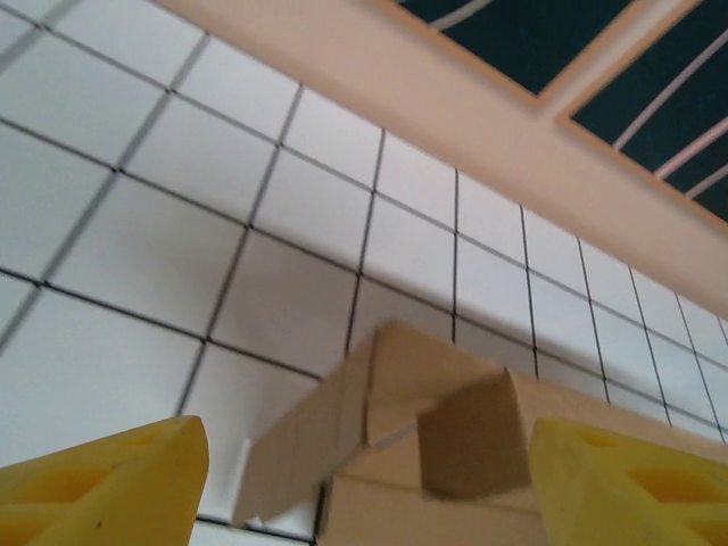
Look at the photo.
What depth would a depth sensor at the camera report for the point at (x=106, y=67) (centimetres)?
35.8 cm
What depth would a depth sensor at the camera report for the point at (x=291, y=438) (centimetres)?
21.3 cm
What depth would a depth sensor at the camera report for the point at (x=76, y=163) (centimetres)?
30.8 cm
